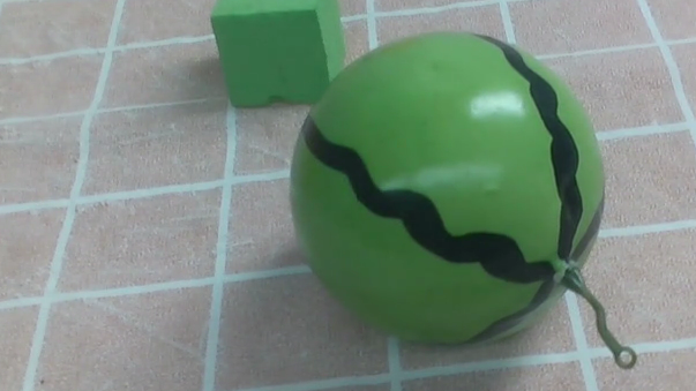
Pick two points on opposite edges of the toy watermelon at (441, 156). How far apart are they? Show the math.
Physical size ≈ 7.3 cm
Endpoints: (421, 34), (473, 341)
Apparent size = sqrt((473 - 421)^2 + (341 - 34)^2) = 311 px
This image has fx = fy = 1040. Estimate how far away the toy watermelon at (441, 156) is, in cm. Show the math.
Depth = focal length * physical size / apparent size = 1040 * 7.3 / 311 = 24.4 cm
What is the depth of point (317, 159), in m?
0.238
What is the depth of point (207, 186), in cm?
32.5
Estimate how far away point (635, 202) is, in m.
0.302
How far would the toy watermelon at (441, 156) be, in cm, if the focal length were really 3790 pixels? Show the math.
Depth = focal length * physical size / apparent size = 3790 * 7.3 / 311 = 89.0 cm
